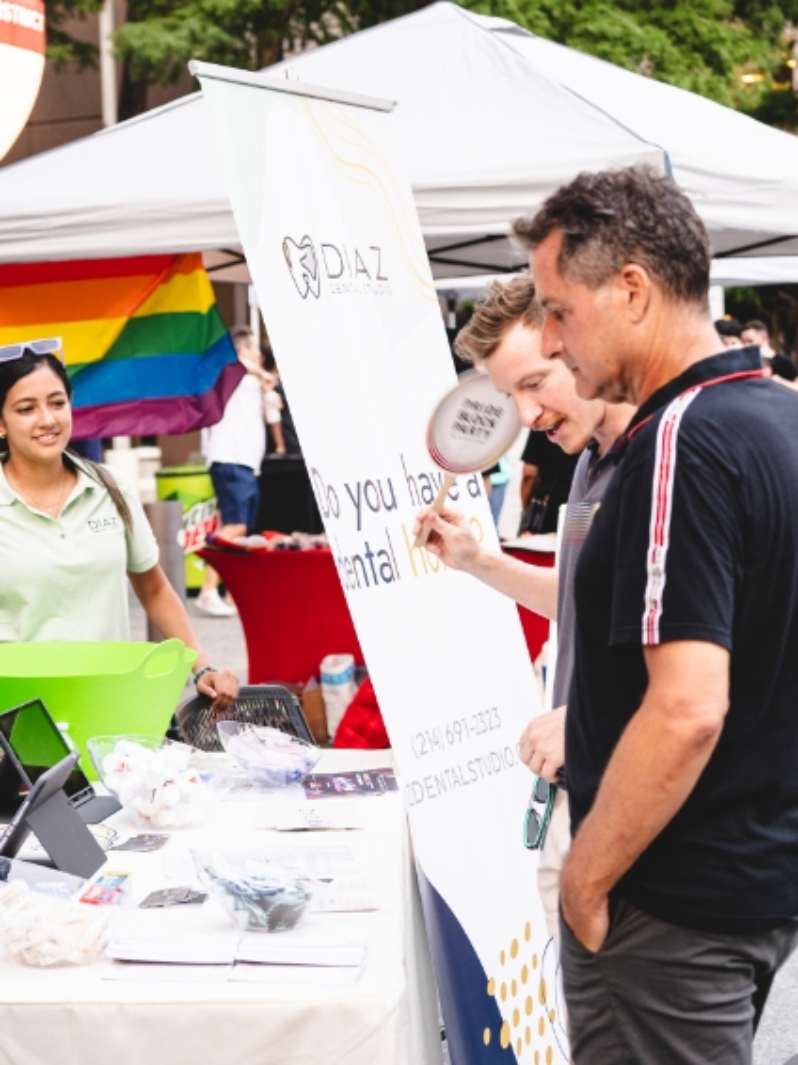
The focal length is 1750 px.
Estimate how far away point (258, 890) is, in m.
2.680
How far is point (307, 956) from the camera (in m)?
2.559
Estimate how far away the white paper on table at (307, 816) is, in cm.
341.9
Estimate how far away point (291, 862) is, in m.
2.994
